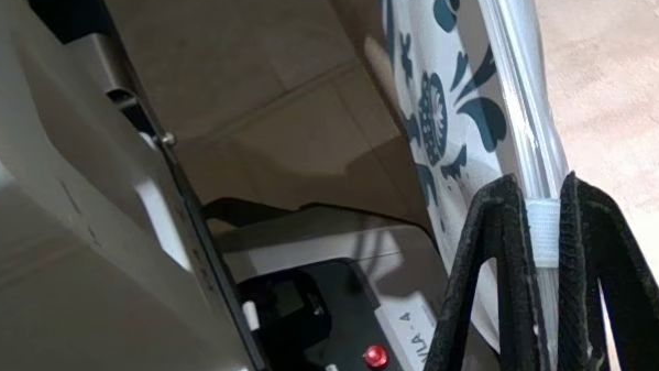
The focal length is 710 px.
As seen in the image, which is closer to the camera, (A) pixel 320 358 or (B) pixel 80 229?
(B) pixel 80 229

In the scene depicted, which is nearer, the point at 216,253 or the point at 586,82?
the point at 586,82

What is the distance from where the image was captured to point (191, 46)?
59.29 inches

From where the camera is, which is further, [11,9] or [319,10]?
[319,10]

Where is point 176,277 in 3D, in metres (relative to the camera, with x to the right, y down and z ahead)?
(-0.073, 0.046, 0.375)

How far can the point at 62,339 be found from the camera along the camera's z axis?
1.020 feet

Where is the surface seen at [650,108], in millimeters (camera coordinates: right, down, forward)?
(150, -37, 315)

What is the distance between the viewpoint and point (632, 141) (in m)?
0.31

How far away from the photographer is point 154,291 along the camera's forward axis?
1.061ft

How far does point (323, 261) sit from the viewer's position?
0.91 m

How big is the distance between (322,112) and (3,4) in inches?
40.69

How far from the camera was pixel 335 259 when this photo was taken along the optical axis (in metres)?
0.91

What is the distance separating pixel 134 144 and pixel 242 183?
88.1cm

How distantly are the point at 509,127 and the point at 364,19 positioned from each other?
0.27 meters

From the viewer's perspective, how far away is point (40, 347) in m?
0.31

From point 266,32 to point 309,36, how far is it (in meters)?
0.09

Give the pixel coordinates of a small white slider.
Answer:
(546, 232)

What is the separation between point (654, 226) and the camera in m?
0.29
